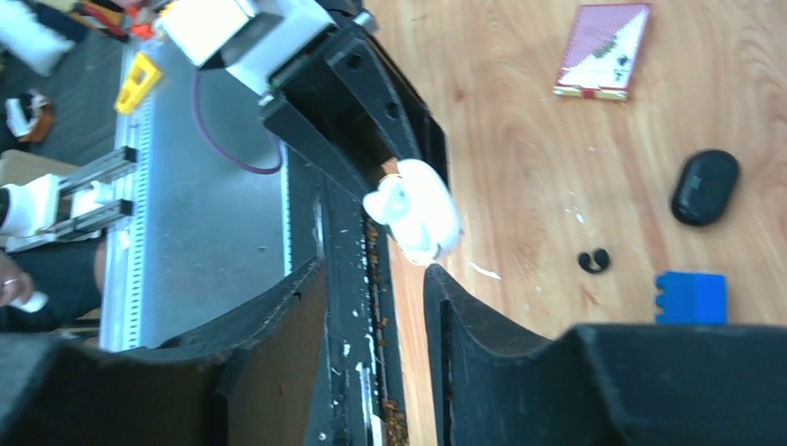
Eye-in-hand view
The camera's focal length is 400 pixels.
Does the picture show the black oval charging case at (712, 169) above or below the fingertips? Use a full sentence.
In the picture, the black oval charging case at (712, 169) is above the fingertips.
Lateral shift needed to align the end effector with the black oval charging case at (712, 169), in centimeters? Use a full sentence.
Relative to the jaws, the side-to-side position of the black oval charging case at (712, 169) is 27.1cm right.
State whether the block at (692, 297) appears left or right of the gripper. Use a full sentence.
With respect to the fingers, the block at (692, 297) is located on the right.
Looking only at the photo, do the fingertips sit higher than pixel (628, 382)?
Yes.
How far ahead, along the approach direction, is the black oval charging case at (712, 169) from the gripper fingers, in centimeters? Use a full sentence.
Depth-wise, along the approach, the black oval charging case at (712, 169) lies in front of the fingers by 15.9cm.
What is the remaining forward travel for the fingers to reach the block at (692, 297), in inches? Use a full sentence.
In the pointing direction, the distance still to close between the jaws and the block at (692, 297) is 2.7in.
